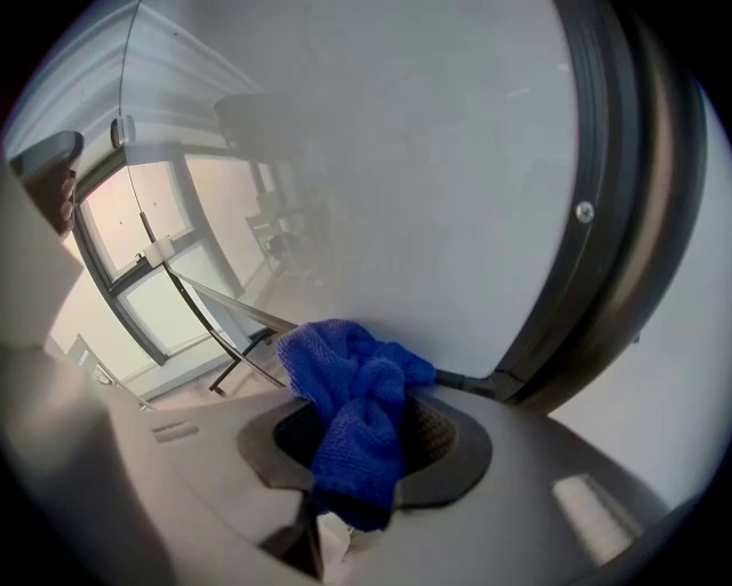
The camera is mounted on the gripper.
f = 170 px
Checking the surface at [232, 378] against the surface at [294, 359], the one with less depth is the surface at [294, 359].
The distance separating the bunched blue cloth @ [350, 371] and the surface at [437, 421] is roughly 4.7 centimetres.
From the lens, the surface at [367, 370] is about 8.3 centimetres away.
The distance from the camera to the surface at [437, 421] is 6.1 centimetres.
